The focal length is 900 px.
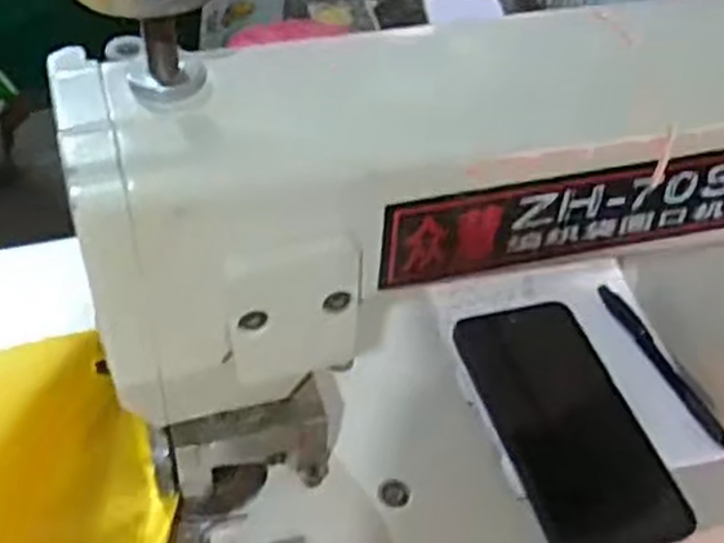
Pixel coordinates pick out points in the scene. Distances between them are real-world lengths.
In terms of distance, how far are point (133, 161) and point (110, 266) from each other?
40 mm

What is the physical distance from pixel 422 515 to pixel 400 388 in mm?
85

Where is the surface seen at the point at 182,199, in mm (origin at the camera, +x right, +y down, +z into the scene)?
(-61, -24, 299)

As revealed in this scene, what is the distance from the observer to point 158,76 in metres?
0.319

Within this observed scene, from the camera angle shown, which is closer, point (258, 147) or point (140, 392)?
point (258, 147)

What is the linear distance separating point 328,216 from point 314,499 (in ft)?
0.703

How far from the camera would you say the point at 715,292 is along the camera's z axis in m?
0.532

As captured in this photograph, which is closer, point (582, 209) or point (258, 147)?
point (258, 147)

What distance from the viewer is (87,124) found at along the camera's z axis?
1.013 feet

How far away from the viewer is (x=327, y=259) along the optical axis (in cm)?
32.8

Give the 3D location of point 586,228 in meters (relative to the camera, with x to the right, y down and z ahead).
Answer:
(0.092, -0.017, 0.374)

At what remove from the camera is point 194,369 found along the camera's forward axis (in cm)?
36.1

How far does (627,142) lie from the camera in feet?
1.148

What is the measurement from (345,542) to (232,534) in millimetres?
59

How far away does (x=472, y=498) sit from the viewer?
487mm

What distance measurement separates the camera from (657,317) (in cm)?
58.6

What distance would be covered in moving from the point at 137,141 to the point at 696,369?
0.383 m

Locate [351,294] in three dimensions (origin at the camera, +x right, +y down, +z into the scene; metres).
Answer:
(-0.004, 0.009, 0.345)

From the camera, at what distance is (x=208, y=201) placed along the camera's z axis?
0.301m
